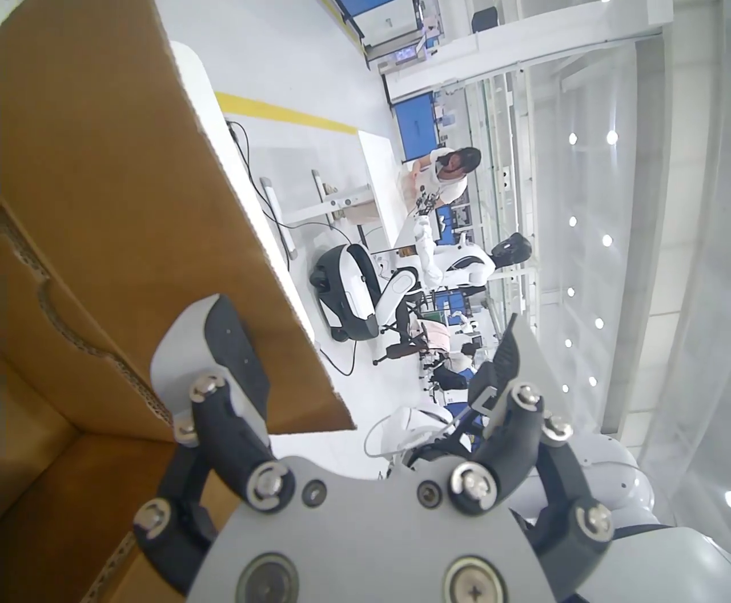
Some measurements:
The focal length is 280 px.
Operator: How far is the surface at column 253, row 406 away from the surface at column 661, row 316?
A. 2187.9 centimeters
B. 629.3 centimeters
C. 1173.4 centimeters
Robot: B. 629.3 centimeters
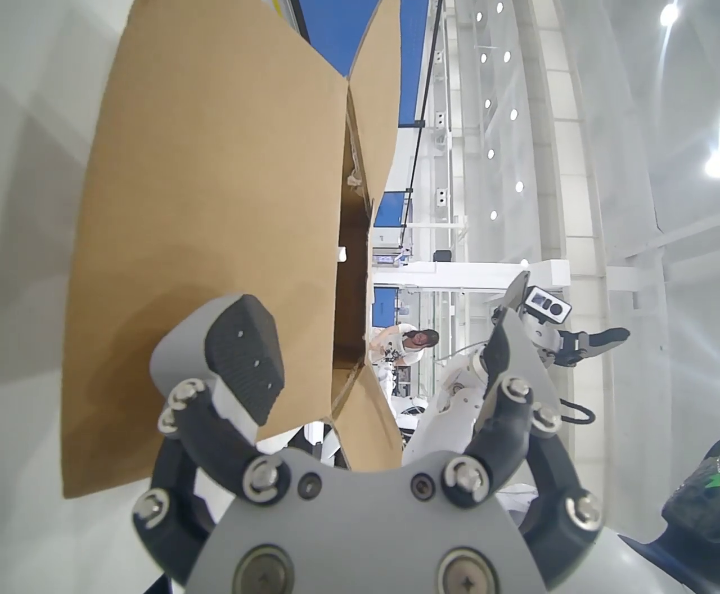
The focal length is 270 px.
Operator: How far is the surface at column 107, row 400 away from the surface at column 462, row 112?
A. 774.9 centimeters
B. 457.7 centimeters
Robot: A. 774.9 centimeters
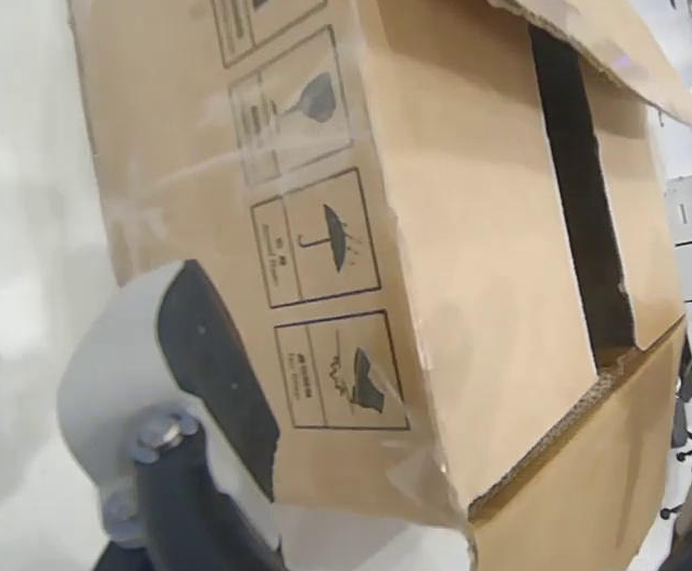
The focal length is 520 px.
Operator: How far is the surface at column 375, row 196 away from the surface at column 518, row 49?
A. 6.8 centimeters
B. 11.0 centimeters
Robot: B. 11.0 centimeters
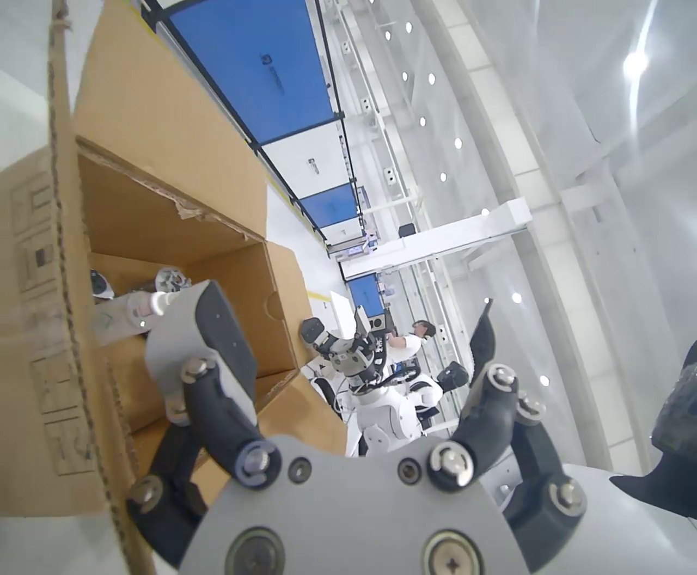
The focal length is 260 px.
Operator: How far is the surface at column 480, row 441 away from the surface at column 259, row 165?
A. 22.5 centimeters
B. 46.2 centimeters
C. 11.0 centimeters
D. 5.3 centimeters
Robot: B. 46.2 centimeters
